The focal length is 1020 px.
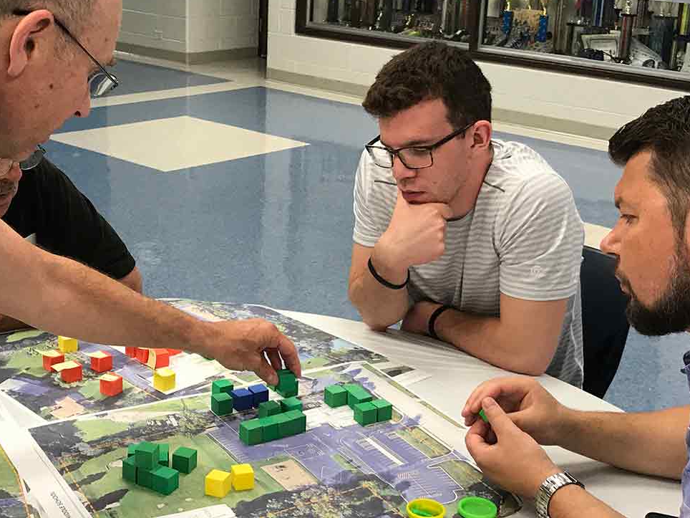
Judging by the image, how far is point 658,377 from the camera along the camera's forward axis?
13.3ft

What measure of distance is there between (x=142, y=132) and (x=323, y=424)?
5.99 m

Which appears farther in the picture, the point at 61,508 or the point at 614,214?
the point at 614,214

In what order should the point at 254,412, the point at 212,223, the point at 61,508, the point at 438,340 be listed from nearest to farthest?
the point at 61,508, the point at 254,412, the point at 438,340, the point at 212,223

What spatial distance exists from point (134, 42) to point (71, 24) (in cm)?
982

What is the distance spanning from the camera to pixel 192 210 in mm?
5741

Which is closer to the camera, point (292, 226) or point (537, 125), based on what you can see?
point (292, 226)

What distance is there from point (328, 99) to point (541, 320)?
7.09 m

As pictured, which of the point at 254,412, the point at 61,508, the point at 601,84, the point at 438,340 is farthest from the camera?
the point at 601,84

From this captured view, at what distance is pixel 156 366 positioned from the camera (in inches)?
79.2

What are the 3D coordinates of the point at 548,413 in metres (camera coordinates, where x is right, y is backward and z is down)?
(0.35, -1.77, 0.26)

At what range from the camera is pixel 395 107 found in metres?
2.27

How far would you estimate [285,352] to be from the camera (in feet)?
6.27

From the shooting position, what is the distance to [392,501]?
158cm

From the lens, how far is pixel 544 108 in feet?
26.2

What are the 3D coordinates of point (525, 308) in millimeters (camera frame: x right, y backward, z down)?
(375, -2147, 103)

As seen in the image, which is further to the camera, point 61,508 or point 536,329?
point 536,329

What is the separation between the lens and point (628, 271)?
1.49 m

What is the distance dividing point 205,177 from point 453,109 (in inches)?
170

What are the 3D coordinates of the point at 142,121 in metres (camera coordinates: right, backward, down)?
(-1.58, -7.83, -1.07)

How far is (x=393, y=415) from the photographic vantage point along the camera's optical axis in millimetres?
1859

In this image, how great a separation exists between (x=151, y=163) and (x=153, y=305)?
16.3 feet

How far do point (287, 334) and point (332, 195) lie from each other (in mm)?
4004
